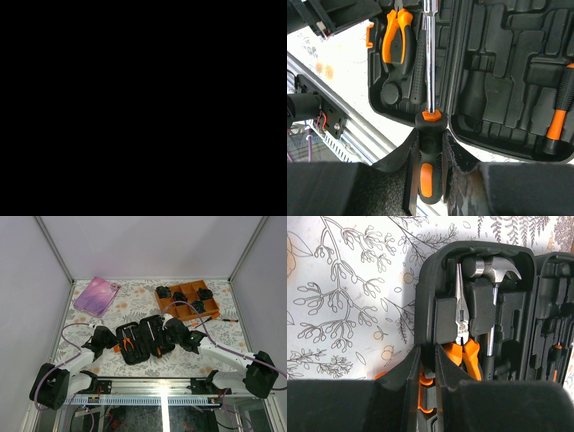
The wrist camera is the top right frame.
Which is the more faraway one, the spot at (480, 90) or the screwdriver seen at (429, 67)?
Of the spot at (480, 90) and the screwdriver seen at (429, 67), the one farther from the camera is the spot at (480, 90).
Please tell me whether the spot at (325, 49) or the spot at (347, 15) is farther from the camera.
Of the two, the spot at (325, 49) and the spot at (347, 15), the farther is the spot at (325, 49).
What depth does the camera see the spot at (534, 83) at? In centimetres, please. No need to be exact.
Seen from the camera, the spot at (534, 83) lies at a depth of 19cm.
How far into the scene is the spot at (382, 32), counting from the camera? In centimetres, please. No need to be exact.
The spot at (382, 32) appears at a camera distance of 27cm.
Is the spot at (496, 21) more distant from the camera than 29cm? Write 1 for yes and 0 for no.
0
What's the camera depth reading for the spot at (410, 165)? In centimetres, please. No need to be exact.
The spot at (410, 165) is at a depth of 7cm.
